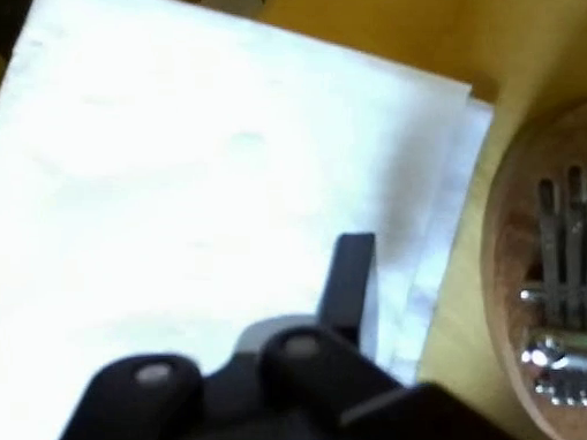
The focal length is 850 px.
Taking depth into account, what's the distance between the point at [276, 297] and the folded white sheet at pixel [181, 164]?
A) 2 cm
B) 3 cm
B
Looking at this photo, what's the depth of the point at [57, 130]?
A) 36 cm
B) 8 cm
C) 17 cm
C
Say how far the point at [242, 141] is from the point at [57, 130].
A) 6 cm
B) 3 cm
B
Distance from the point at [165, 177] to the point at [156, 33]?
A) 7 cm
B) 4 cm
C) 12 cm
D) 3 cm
D
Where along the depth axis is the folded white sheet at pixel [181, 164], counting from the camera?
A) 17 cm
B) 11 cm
A
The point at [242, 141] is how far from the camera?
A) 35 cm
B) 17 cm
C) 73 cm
B
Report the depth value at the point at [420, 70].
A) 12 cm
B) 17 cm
B
